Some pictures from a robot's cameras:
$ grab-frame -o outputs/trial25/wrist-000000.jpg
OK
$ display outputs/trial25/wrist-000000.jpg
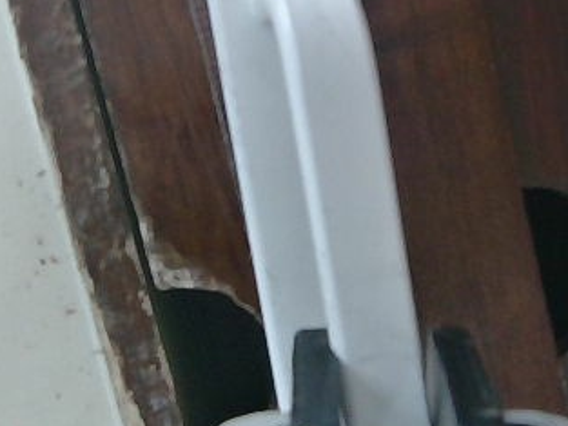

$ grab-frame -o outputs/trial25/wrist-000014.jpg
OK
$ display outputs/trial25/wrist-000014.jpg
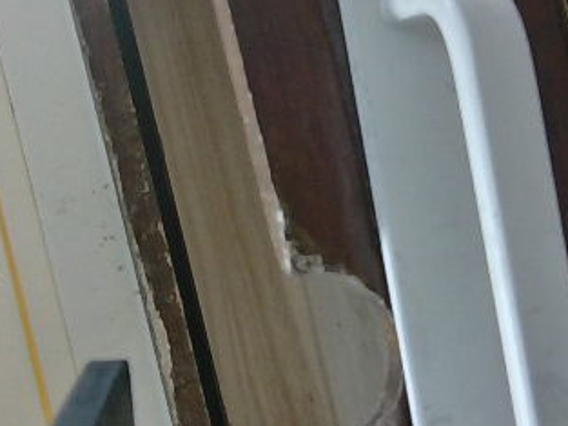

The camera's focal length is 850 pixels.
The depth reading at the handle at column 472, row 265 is 0.15 m.
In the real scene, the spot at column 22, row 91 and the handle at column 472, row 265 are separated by 0.20 m, point to point.
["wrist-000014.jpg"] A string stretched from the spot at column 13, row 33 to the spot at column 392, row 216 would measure 0.20 m.
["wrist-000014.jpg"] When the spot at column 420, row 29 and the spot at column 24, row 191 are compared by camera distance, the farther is the spot at column 24, row 191.
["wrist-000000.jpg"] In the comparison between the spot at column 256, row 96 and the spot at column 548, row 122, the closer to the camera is the spot at column 256, row 96.
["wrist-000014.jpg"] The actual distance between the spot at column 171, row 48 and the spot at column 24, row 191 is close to 0.07 m.
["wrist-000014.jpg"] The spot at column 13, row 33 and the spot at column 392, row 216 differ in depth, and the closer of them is the spot at column 392, row 216.
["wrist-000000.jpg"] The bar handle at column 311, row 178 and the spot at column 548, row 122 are 0.07 m apart.
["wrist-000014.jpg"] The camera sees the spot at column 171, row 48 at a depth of 0.31 m.
